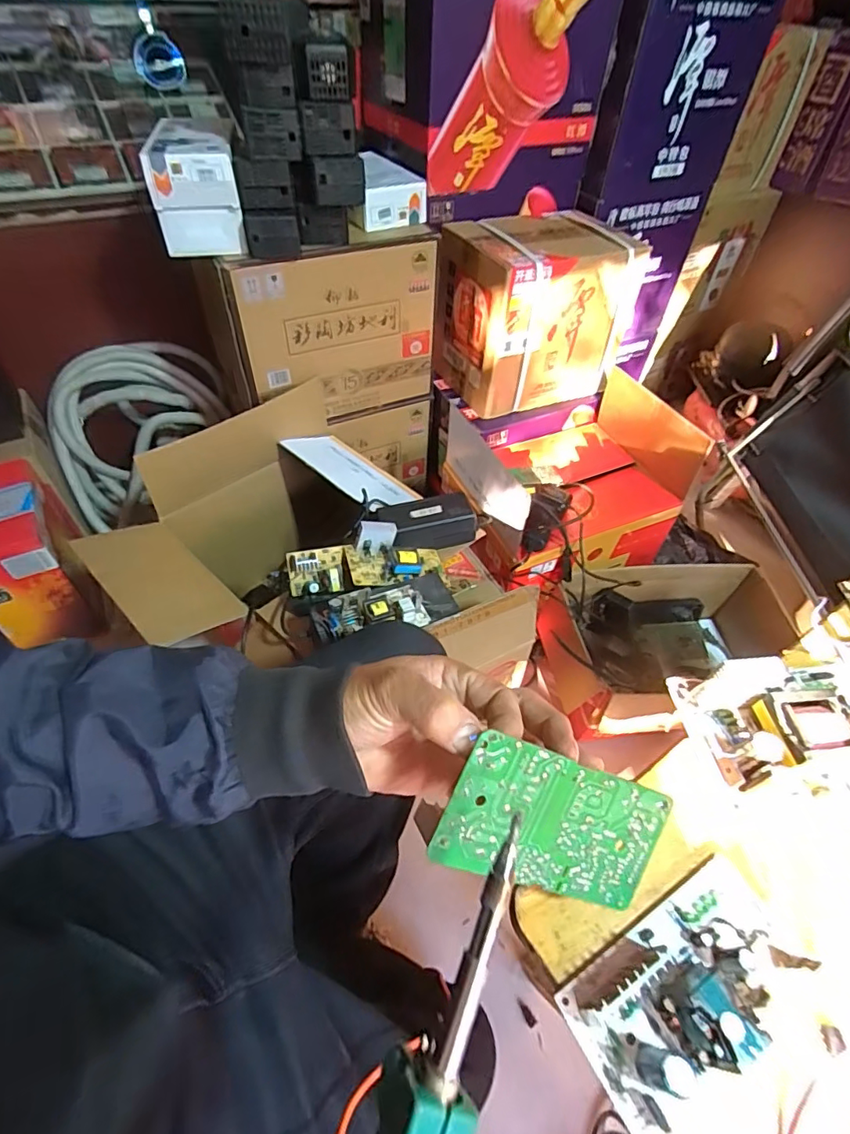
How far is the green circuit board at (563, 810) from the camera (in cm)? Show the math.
Edges: (453, 789), (648, 864)
Real size ~ 11.1 cm
Size in the image = sqrt((648 - 453)**2 + (864 - 789)**2) = 209 px
Focal length ~ 520 px
Distance from the camera = focal length * real size / size in the image = 520 * 11.1 / 209 = 27.6 cm
